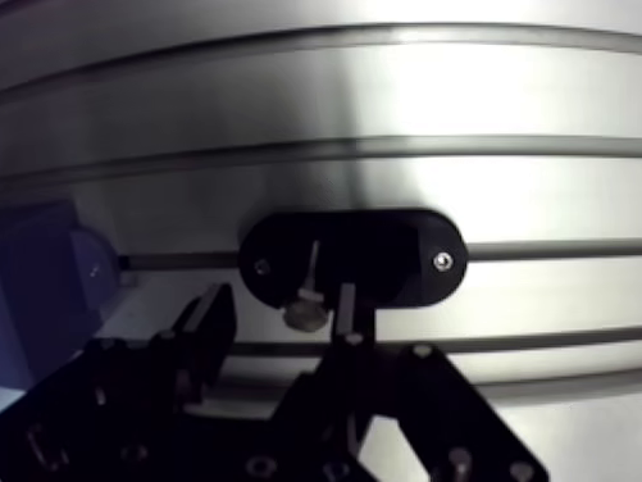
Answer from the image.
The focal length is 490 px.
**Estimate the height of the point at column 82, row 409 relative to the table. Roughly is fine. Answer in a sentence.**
It's 13 cm up.

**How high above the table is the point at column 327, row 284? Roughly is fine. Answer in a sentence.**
It's 2 cm up.

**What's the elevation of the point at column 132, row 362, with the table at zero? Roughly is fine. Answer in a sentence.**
It's 11 cm up.

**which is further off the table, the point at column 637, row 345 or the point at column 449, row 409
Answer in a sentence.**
It's the point at column 449, row 409.

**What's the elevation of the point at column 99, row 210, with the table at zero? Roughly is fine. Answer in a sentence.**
It's 0 cm up.

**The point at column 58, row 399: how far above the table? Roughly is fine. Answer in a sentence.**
It's 13 cm up.

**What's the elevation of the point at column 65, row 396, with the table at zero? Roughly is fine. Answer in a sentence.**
It's 13 cm up.

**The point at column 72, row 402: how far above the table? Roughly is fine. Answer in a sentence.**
Its height is 13 cm.

